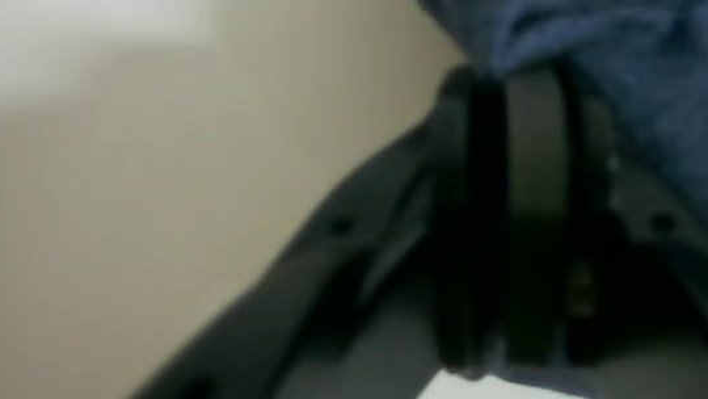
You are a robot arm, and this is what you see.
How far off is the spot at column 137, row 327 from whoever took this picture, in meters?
0.147 meters or so.
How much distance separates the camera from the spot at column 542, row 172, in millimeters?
Approximately 89 millimeters.
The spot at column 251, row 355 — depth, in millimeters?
70 millimeters from the camera.
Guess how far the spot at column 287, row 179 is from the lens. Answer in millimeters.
It's 139 millimeters away.
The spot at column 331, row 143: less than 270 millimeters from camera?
Yes
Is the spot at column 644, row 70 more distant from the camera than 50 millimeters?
Yes
